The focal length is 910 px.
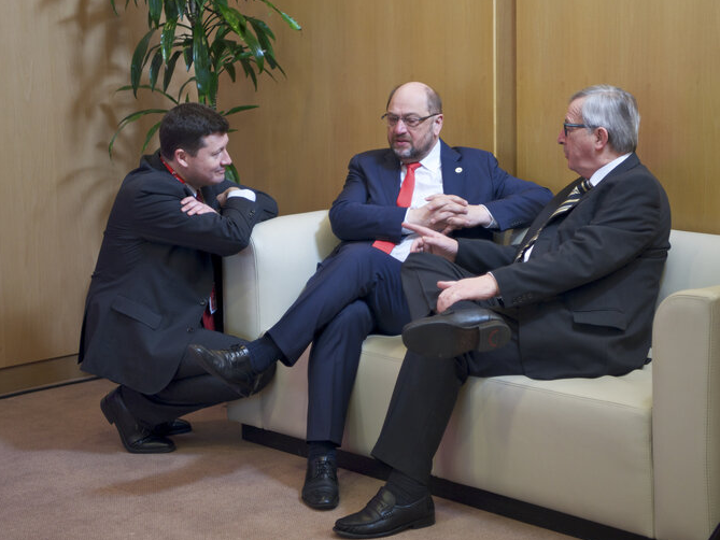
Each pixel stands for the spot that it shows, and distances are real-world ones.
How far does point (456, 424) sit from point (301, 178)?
78.1 inches

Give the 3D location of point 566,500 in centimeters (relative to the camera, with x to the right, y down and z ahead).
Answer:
(52, 58, 229)

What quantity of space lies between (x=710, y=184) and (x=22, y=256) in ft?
9.29

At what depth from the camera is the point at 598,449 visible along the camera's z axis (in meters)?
2.20

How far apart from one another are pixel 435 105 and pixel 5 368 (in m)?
2.24

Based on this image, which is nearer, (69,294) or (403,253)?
(403,253)

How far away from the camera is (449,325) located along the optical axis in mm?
2216

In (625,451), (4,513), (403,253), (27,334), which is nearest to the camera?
(625,451)

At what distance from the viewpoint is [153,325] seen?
2.98m

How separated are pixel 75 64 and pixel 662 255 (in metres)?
2.78

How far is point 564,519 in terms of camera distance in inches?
93.8

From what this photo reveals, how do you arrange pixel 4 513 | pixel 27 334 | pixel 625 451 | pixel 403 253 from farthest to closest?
pixel 27 334
pixel 403 253
pixel 4 513
pixel 625 451

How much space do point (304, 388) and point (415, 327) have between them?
832 mm

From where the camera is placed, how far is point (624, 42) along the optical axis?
298 centimetres

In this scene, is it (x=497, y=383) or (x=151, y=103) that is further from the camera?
(x=151, y=103)

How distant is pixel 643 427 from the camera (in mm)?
2128

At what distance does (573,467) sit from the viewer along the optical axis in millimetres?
2262

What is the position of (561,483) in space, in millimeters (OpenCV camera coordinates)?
(506, 537, 2292)

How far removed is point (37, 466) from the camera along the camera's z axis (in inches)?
118

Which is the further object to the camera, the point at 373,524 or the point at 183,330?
the point at 183,330

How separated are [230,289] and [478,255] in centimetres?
87

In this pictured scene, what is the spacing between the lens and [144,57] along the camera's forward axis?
4.20 meters

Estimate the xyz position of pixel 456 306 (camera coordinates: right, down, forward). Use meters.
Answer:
(0.25, 0.09, 2.40)
